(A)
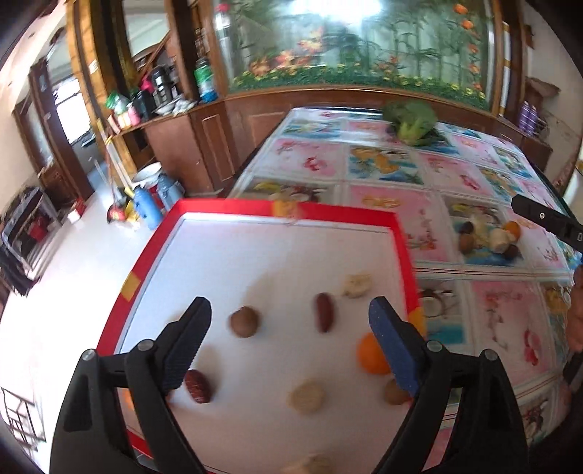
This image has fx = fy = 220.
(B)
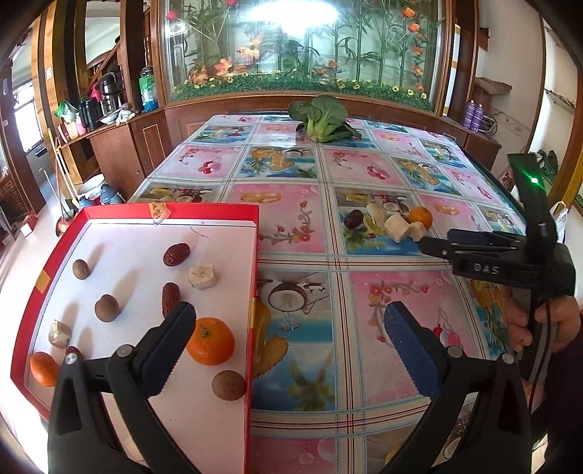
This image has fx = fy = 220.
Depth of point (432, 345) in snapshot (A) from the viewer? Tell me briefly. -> Approximately 6.6 cm.
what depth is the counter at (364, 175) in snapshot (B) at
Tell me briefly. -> The counter at (364, 175) in snapshot (B) sits about 33.9 cm away.
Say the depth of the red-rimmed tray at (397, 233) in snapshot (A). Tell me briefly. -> Maybe 20.9 cm.
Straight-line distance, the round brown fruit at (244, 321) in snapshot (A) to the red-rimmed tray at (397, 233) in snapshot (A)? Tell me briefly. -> roughly 16.6 cm
